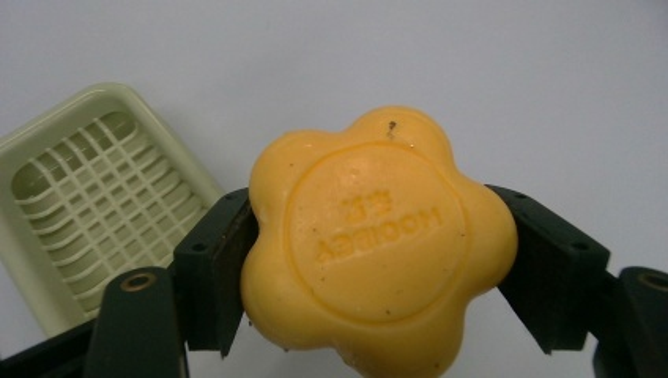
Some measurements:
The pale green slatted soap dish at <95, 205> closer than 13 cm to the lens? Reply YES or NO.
NO

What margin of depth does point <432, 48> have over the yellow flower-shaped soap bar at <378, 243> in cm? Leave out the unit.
16.1

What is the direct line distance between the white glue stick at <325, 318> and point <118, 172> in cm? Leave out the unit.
not in the image

